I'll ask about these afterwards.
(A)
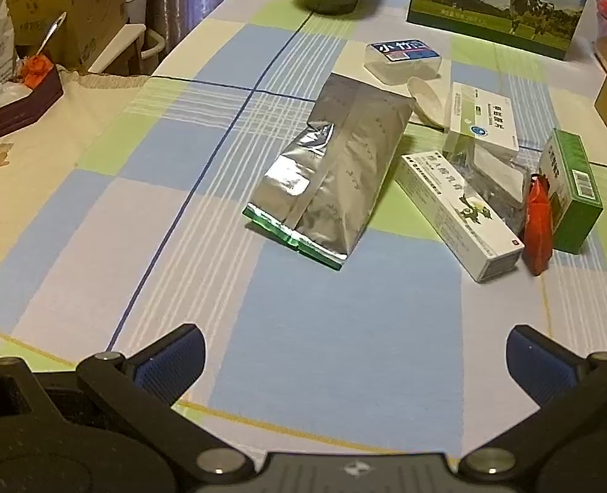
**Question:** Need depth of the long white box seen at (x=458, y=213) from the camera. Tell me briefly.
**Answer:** Estimated at 33.9 centimetres.

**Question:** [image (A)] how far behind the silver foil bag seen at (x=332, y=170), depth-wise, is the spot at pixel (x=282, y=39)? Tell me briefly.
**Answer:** Approximately 23.8 centimetres.

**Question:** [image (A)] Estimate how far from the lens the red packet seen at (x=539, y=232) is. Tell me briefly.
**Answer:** Close to 31.9 centimetres.

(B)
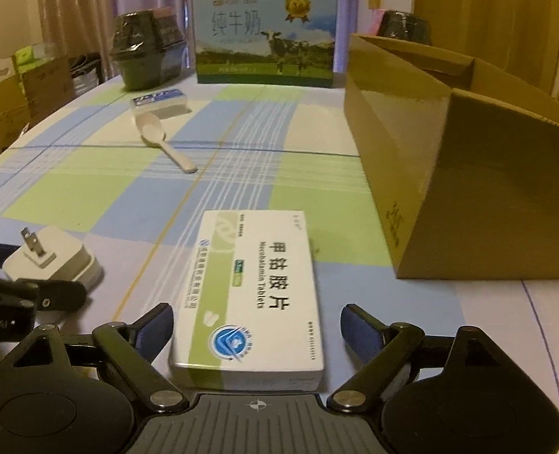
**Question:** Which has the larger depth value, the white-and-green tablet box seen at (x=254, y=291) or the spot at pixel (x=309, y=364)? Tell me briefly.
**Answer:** The white-and-green tablet box seen at (x=254, y=291).

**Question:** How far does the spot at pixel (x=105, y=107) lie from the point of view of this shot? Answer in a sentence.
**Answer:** The camera is 50.8 centimetres from the spot at pixel (x=105, y=107).

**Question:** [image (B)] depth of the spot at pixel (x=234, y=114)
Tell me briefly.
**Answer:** Somewhere near 44.5 centimetres.

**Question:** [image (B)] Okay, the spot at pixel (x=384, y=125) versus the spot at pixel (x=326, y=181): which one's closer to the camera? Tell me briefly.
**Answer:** Going with the spot at pixel (x=384, y=125).

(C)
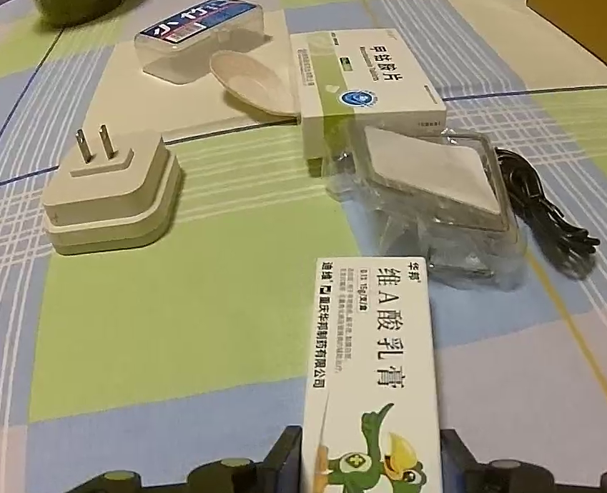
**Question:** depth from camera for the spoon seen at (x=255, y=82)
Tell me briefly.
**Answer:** About 32.4 centimetres.

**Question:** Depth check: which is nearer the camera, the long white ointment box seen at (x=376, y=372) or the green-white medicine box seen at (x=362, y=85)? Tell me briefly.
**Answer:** Going with the long white ointment box.

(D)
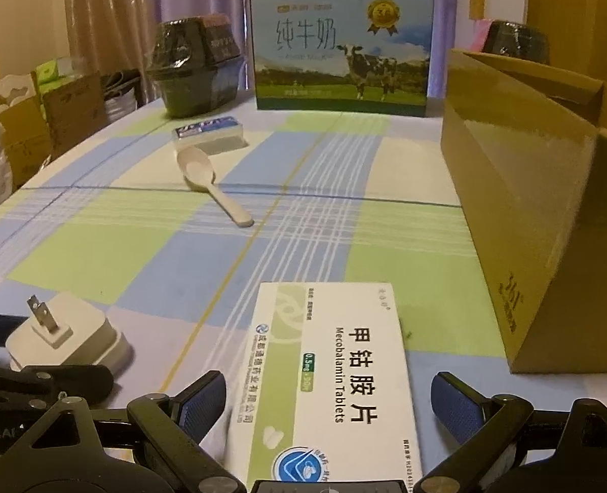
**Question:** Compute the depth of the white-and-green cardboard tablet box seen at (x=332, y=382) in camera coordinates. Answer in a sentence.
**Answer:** The camera is 12.6 centimetres from the white-and-green cardboard tablet box seen at (x=332, y=382).

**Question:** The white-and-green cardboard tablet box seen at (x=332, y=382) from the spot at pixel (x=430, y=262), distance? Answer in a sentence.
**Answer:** It comes to 15.8 centimetres.

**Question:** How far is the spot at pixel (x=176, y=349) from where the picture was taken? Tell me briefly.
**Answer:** Roughly 19.9 centimetres from the viewpoint.

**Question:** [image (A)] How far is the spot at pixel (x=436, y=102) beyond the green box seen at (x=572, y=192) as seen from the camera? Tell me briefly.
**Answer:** by 15.8 centimetres

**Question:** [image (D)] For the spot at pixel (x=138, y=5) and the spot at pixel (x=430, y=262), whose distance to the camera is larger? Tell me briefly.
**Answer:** The spot at pixel (x=138, y=5), I'd say.

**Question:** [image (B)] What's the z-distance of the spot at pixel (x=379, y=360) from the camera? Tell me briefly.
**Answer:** Somewhere near 7.4 centimetres.

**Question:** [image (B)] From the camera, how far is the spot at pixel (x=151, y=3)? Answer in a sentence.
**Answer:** It's roughly 120.9 centimetres from the lens.

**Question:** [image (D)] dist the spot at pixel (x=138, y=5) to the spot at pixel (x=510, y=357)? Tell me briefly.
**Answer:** Just about 186.3 centimetres.

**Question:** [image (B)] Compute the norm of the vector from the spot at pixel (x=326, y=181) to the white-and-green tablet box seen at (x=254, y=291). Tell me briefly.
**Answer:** Roughly 19.0 centimetres in a straight line.

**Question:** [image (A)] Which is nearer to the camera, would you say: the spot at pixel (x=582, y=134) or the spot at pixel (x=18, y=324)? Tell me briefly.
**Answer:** Closer: the spot at pixel (x=18, y=324)

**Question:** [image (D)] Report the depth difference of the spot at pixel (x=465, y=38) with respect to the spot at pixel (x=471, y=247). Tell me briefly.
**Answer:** Looks like 78.7 centimetres.

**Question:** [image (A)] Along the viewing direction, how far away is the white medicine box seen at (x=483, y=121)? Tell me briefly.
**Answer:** Somewhere near 42.7 centimetres.

